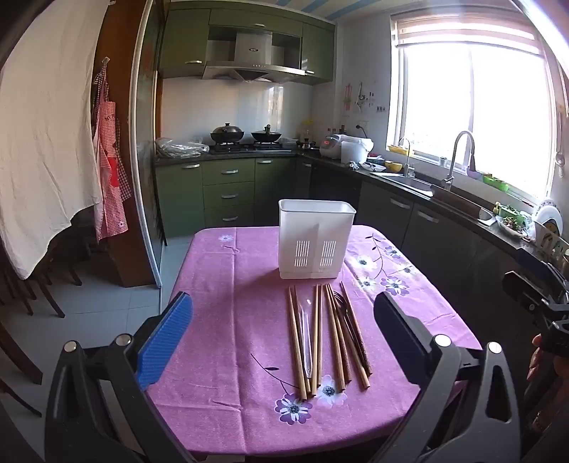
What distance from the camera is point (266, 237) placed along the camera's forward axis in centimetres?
62.6

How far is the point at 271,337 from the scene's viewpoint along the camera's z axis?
12.88 inches

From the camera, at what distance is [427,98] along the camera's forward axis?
1.229m

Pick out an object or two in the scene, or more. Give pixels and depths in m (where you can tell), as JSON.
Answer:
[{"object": "clear plastic utensil", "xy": [307, 338]}, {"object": "white cloth", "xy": [43, 125]}, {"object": "white slotted utensil holder", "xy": [315, 238], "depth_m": 0.417}, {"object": "sink", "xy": [409, 180], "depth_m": 1.325}, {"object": "purple flowered cloth", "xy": [231, 321], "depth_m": 0.351}]

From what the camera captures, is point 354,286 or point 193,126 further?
point 193,126

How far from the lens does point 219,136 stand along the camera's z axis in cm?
182.8

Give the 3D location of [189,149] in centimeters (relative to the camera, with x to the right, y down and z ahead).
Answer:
(-79.5, -72.0, 165.4)

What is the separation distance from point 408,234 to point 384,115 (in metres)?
1.207

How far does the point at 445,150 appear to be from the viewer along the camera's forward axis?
122.8 centimetres

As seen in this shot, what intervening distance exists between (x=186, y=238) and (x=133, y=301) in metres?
0.858

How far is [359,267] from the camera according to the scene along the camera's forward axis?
512 mm

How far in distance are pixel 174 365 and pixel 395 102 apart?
2.146m

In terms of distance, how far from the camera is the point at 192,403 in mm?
205

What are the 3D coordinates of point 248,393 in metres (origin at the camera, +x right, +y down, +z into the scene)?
(-0.045, 0.214, 0.234)

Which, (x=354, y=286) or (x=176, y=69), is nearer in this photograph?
(x=354, y=286)

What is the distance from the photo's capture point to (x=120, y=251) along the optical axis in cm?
116.4

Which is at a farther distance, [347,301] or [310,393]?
[347,301]

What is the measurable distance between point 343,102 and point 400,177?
3.889 ft
